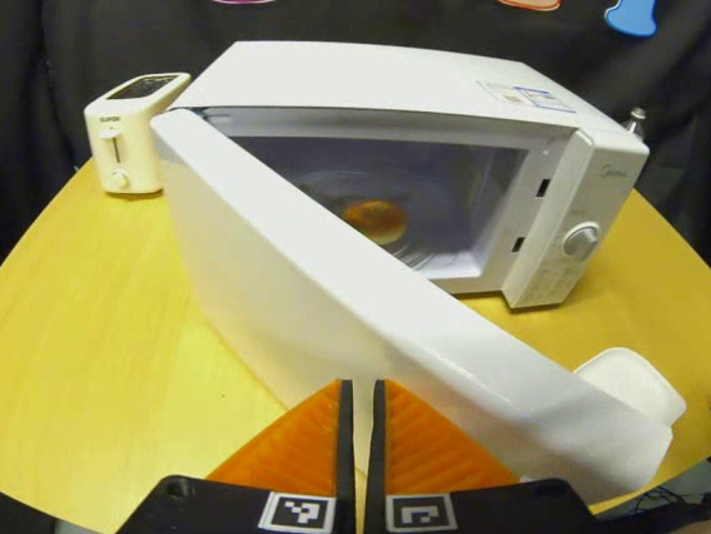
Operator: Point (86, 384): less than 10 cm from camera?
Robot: No
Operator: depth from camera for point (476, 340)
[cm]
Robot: 13.8 cm
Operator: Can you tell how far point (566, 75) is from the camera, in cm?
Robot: 63.6 cm
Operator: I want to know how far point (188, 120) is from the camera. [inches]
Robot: 9.4 in
